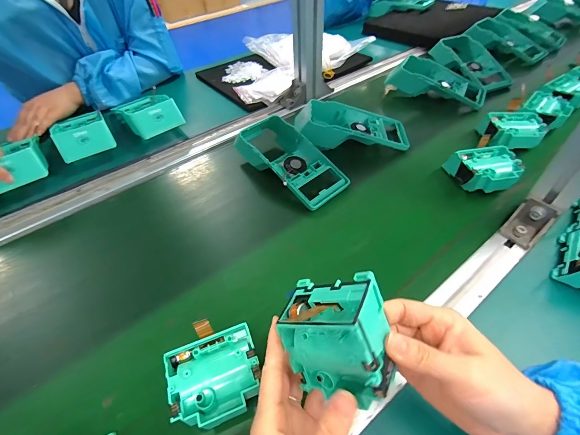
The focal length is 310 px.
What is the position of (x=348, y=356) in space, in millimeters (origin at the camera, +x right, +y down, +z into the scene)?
(37, 88, 196)

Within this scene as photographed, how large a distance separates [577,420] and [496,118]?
444mm

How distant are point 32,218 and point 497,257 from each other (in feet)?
1.981

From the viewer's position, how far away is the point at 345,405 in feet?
0.578

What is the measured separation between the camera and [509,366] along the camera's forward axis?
0.662ft

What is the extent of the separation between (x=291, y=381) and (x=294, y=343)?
0.041m

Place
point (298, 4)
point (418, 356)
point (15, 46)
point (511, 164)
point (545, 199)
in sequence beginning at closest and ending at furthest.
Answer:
point (418, 356) < point (545, 199) < point (511, 164) < point (298, 4) < point (15, 46)

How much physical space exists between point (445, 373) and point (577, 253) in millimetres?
266

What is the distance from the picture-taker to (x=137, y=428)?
26.5cm

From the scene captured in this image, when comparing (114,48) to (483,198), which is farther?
(114,48)

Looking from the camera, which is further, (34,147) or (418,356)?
(34,147)

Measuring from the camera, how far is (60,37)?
601 millimetres

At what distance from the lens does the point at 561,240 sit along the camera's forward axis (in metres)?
0.361

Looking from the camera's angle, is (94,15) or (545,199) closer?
(545,199)

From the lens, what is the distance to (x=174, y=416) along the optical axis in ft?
0.758

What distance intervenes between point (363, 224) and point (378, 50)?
0.694 m

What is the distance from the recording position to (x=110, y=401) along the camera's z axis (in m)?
0.278

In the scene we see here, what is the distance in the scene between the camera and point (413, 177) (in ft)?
1.559

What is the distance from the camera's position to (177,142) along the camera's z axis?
1.792 feet

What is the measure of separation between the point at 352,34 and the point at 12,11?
0.787 metres

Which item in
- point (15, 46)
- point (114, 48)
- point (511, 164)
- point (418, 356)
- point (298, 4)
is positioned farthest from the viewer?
point (114, 48)

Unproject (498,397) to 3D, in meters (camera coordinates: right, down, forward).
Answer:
(0.124, 0.107, 0.182)

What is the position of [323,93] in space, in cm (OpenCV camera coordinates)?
(7.1, -25.9, 64.5)
